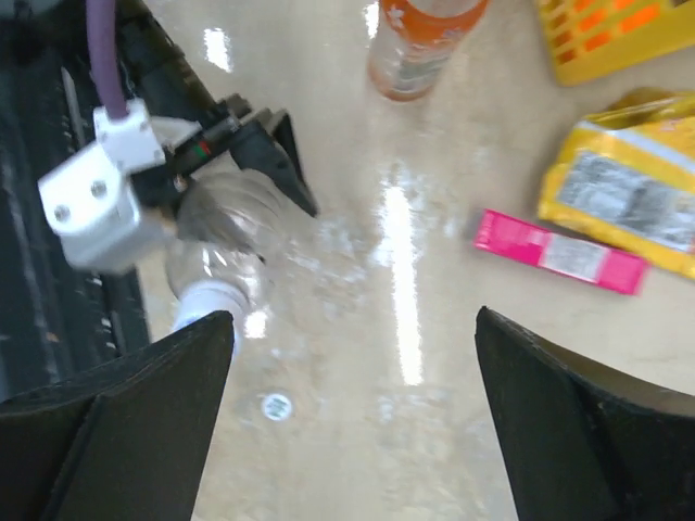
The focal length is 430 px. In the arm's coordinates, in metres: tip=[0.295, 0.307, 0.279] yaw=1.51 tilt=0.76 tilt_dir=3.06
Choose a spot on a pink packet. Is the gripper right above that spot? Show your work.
Pink packet: at (609, 268)
Going straight down, the gripper lands at: (351, 252)
Offset right in the image ≈ 0.239 m
Offset up in the image ≈ -0.013 m
Image right, in the arm's axes = (cos(yaw), sin(yaw)) = (cos(1.51), sin(1.51)) = (0.061, 0.998)
Image up, in the arm's axes = (-sin(yaw), cos(yaw)) = (-0.998, 0.061)
Move = offset right × image right + offset up × image up = 0.239 × (0.061, 0.998) + (-0.013) × (-0.998, 0.061) = (0.028, 0.238) m
New position = tip + move = (0.295, 0.307) + (0.028, 0.238) = (0.323, 0.545) m
Length of the move = √(0.028² + 0.238²) = 0.240 m
Lined up (within 0.02 m)? 0.240 ≥ 0.02, so no
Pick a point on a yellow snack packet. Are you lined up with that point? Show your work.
Yellow snack packet: at (619, 185)
Going straight down, the gripper lands at: (351, 252)
Offset right in the image ≈ 0.240 m
Offset up in the image ≈ 0.063 m
Image right, in the arm's axes = (cos(yaw), sin(yaw)) = (cos(1.51), sin(1.51)) = (0.061, 0.998)
Image up, in the arm's axes = (-sin(yaw), cos(yaw)) = (-0.998, 0.061)
Move = offset right × image right + offset up × image up = 0.240 × (0.061, 0.998) + 0.063 × (-0.998, 0.061) = (-0.048, 0.243) m
New position = tip + move = (0.295, 0.307) + (-0.048, 0.243) = (0.247, 0.550) m
Length of the move = √((-0.048)² + 0.243²) = 0.248 m
Lined up (within 0.02 m)? 0.248 ≥ 0.02, so no
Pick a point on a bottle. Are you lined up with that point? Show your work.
Bottle: at (420, 32)
Going straight down, the gripper lands at: (351, 252)
Offset right in the image ≈ 0.039 m
Offset up in the image ≈ 0.138 m
Image right, in the arm's axes = (cos(yaw), sin(yaw)) = (cos(1.51), sin(1.51)) = (0.061, 0.998)
Image up, in the arm's axes = (-sin(yaw), cos(yaw)) = (-0.998, 0.061)
Move = offset right × image right + offset up × image up = 0.039 × (0.061, 0.998) + 0.138 × (-0.998, 0.061) = (-0.135, 0.047) m
New position = tip + move = (0.295, 0.307) + (-0.135, 0.047) = (0.160, 0.354) m
Length of the move = √((-0.135)² + 0.047²) = 0.143 m
Lined up (within 0.02 m)? 0.143 ≥ 0.02, so no
